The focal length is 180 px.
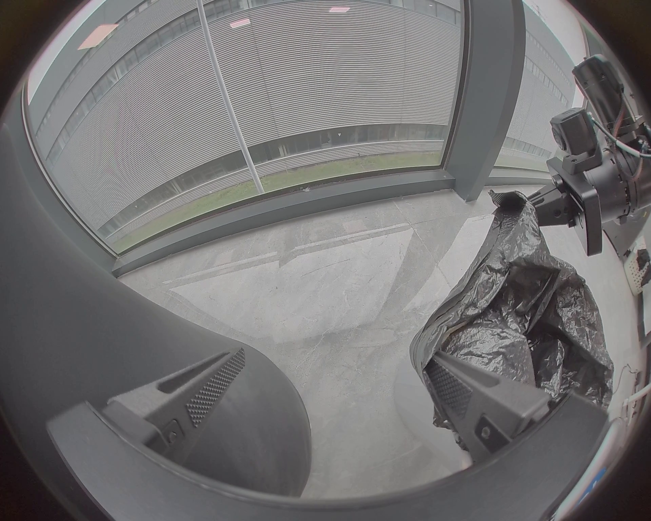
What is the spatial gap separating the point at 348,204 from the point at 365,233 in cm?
12.2

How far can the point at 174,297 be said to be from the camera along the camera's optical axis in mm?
401

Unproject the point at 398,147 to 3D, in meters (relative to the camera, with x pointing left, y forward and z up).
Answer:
(-0.232, 0.476, 0.363)

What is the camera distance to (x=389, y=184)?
498 mm

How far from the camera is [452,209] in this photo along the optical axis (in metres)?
0.48

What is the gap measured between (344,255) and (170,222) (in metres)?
0.61

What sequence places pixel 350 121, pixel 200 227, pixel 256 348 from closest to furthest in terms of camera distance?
pixel 256 348
pixel 350 121
pixel 200 227

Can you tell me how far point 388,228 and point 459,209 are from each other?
0.921 feet

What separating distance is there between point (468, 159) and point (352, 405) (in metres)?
0.72

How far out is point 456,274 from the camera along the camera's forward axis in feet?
1.16

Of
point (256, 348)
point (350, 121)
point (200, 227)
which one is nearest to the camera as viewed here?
point (256, 348)

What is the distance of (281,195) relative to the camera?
0.52 meters

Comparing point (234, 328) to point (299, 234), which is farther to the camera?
point (299, 234)

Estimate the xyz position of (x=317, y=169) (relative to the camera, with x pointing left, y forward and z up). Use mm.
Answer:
(25, 495, 279)

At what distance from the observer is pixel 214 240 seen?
0.50m

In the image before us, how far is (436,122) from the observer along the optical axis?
41.4 centimetres

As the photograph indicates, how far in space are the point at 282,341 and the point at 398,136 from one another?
63.4 centimetres

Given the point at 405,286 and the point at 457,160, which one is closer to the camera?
the point at 405,286

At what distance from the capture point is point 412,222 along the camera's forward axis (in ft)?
1.51

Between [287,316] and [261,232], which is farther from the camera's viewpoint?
[261,232]

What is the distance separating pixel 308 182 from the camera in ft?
1.70

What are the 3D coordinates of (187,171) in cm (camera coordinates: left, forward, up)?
(39.7, 38.9, 26.0)

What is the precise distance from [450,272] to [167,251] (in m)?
0.85
